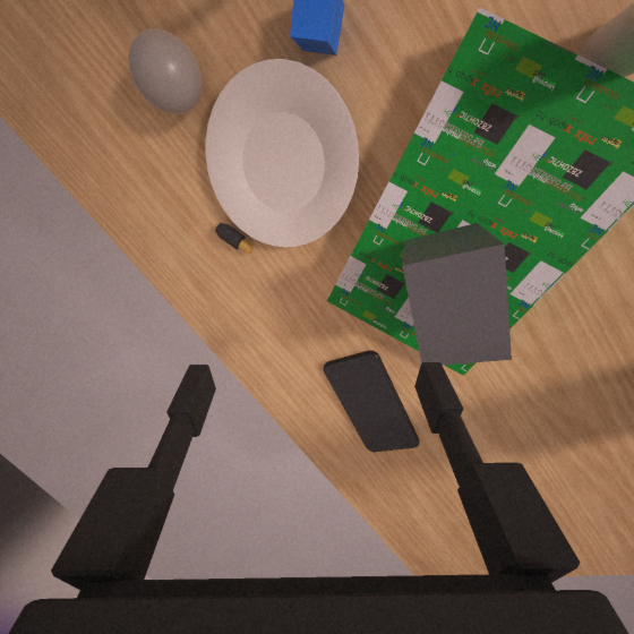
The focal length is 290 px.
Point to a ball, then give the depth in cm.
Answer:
[164, 71], 21.4 cm

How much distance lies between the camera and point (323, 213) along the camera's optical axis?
26.2 centimetres

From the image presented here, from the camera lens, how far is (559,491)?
0.337 meters

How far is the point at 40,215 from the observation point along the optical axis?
1356mm

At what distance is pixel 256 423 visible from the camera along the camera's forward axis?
1579mm

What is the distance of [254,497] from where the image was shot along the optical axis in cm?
192.4

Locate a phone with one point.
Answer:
(371, 402)

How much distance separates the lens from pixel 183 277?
0.355 metres

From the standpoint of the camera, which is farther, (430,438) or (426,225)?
(430,438)

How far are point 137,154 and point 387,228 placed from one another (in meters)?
0.272

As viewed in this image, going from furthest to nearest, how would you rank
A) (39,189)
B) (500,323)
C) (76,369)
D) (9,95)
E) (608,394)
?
(76,369)
(39,189)
(9,95)
(608,394)
(500,323)

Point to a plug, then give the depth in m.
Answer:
[233,238], 0.294 m

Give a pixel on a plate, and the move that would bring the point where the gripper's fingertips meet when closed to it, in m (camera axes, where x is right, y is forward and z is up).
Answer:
(282, 153), offset (-0.030, 0.106, 0.177)

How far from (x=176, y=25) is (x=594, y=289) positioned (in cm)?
41.2

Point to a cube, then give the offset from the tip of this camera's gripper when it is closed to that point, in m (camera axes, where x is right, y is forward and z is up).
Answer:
(317, 25), offset (0.001, 0.042, 0.227)

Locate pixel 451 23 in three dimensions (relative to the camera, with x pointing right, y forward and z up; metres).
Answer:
(0.091, 0.195, 0.199)

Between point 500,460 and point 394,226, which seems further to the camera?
point 500,460

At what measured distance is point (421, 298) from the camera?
0.178 metres

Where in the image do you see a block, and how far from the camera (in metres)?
(459, 296), 0.171 metres

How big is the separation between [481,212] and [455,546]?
0.485m

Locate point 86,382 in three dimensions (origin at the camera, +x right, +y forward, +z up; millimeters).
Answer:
(-1509, 1883, -426)

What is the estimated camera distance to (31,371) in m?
2.031

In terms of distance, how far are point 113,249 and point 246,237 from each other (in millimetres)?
1345
